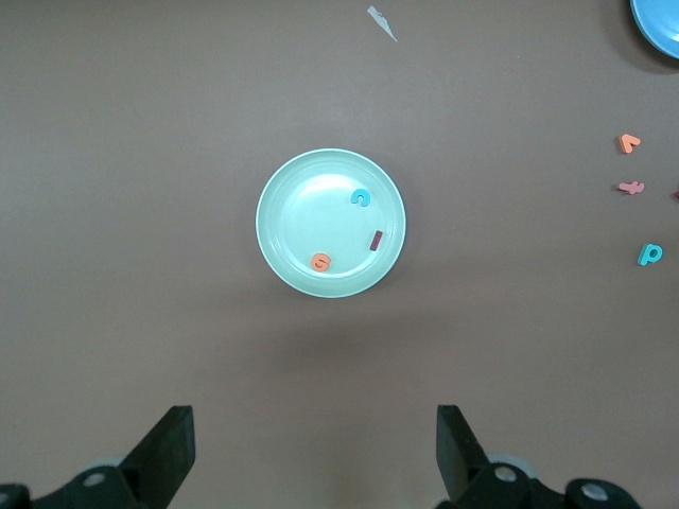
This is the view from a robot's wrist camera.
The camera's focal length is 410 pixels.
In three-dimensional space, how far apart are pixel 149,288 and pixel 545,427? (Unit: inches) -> 24.4 in
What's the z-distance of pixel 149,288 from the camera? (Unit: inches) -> 22.9 in
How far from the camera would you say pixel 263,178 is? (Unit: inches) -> 21.9 in
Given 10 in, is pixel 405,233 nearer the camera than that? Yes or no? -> No
